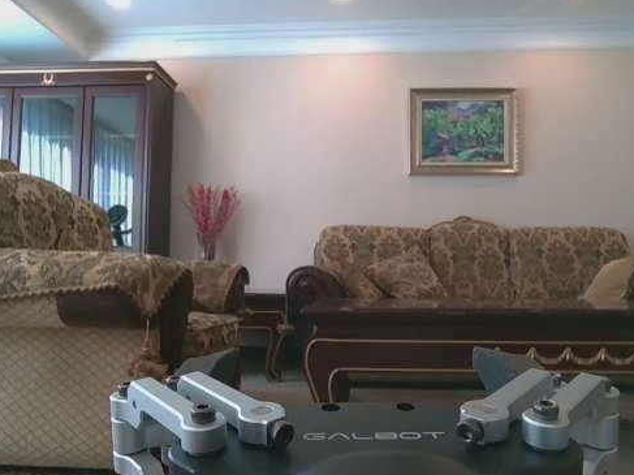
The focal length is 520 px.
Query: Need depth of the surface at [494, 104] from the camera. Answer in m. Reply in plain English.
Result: The surface at [494, 104] sits 3.787 metres from the camera.
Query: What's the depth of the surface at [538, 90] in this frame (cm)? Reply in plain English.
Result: The range from the camera to the surface at [538, 90] is 377.9 centimetres.
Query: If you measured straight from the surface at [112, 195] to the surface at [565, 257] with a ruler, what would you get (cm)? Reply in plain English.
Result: A straight line from the surface at [112, 195] to the surface at [565, 257] would be 311.0 centimetres long.
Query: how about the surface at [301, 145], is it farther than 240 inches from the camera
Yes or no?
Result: No
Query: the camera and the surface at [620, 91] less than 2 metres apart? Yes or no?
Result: No
